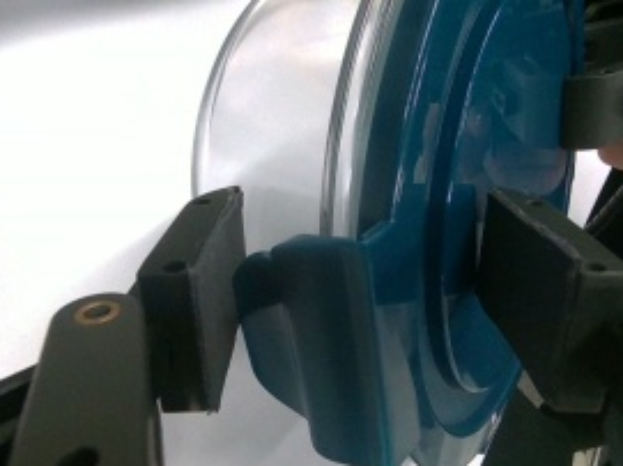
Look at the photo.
Between point (162, 92) and point (17, 320), the one closer to the camera is point (17, 320).
The distance from point (573, 368) to point (17, 320) is 14.7 centimeters.
The camera is separated from point (573, 368) by 8.0 centimeters.
The range from the camera to point (449, 168) is 9.5 centimeters.
